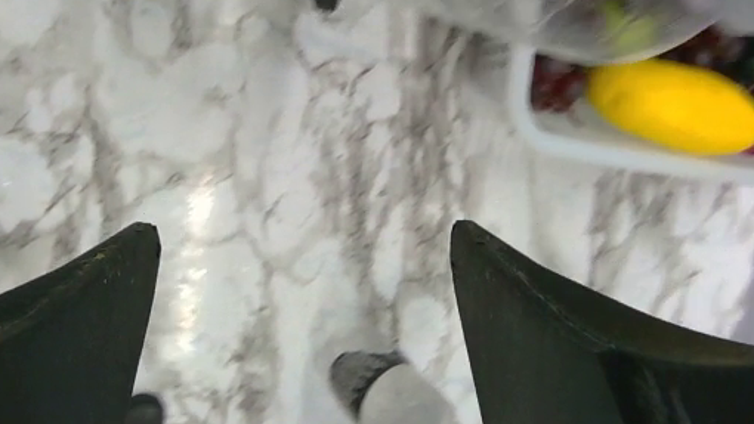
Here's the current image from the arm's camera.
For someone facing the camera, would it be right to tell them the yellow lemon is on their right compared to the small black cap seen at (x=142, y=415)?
no

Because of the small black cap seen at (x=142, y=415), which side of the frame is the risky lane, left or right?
left

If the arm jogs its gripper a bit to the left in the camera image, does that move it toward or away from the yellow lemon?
away from

